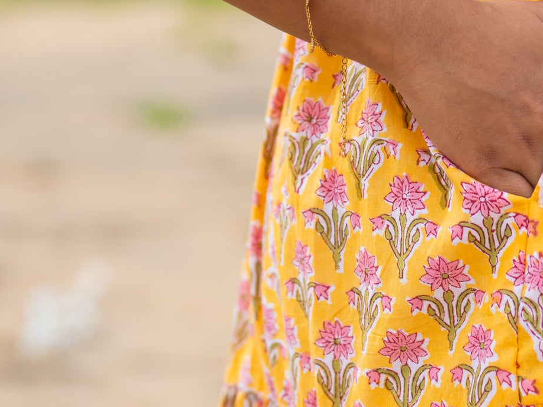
How much distance separates the camera from the white litter on ground? No need to be exact. Tell me briefly. Answer: Roughly 234cm.
Is the gold chain bracelet in excess of 100cm from the lens? Write 1 for yes and 0 for no. Answer: 0
Tell me the distance from the camera to the spot at pixel (403, 45). No need to be exact. Tell me briefly. Answer: 81cm from the camera.
How much is the distance from the white litter on ground at pixel (64, 312) to the gold chain bracelet at pixel (315, 44)? No need to be exact. Tell me briefly. Answer: Looks like 158cm.
What is the depth value of the spot at pixel (320, 208)? No need to be exact. Tell me briefly. Answer: The camera is 87cm from the spot at pixel (320, 208).
